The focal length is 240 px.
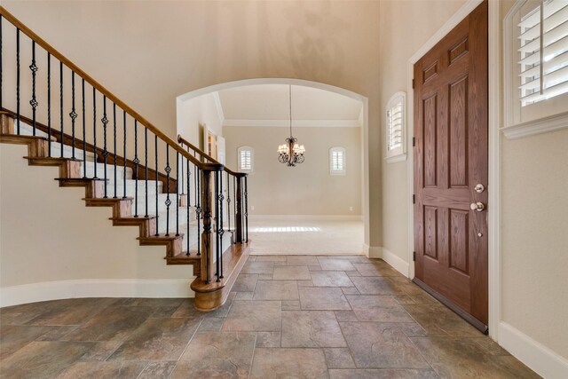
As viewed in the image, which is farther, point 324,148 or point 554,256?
point 324,148

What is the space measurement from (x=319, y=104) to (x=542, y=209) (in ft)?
22.0

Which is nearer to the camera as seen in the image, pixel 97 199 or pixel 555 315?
pixel 555 315

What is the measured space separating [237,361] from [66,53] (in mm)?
4375

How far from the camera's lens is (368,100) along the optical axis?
349 cm

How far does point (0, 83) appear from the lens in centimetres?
194

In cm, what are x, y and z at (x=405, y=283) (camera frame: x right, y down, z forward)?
(131, 102, 254)

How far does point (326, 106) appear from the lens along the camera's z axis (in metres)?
7.45

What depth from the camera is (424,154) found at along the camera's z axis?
7.93 ft

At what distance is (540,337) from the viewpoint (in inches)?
52.9

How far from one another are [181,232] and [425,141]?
8.84 ft

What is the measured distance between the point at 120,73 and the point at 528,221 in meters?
4.62

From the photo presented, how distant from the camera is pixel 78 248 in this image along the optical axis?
225 cm

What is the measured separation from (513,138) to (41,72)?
17.2ft

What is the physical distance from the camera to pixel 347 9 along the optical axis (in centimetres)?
343

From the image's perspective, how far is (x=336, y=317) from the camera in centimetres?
191

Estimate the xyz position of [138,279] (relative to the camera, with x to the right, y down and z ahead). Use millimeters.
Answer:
(-1423, 874, 2297)

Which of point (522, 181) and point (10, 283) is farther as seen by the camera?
point (10, 283)

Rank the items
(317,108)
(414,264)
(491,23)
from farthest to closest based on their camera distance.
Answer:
(317,108) > (414,264) > (491,23)

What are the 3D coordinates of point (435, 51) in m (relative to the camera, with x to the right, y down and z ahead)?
(1.45, -1.32, 2.25)

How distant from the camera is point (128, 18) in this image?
332cm

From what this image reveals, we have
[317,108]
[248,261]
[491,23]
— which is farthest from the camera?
[317,108]

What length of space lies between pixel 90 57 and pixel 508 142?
476 centimetres
